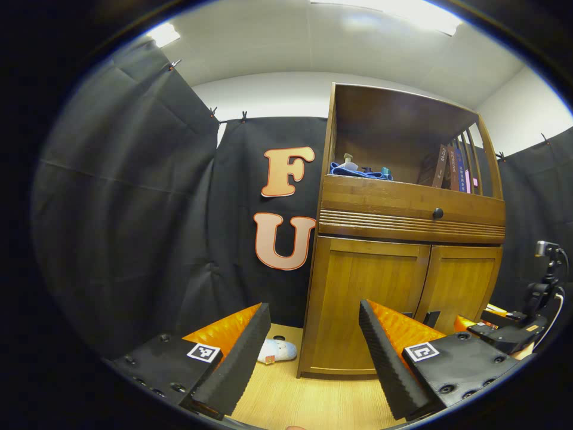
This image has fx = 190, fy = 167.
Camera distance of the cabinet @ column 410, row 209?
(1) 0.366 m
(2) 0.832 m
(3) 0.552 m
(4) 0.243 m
(1)
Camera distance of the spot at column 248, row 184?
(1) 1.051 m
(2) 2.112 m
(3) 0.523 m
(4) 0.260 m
(1)
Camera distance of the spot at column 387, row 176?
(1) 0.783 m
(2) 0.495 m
(2)
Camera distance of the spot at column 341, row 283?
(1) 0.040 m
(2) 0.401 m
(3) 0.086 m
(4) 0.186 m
(2)
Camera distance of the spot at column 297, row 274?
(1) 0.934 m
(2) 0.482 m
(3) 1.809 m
(1)
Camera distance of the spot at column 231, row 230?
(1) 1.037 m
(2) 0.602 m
(1)
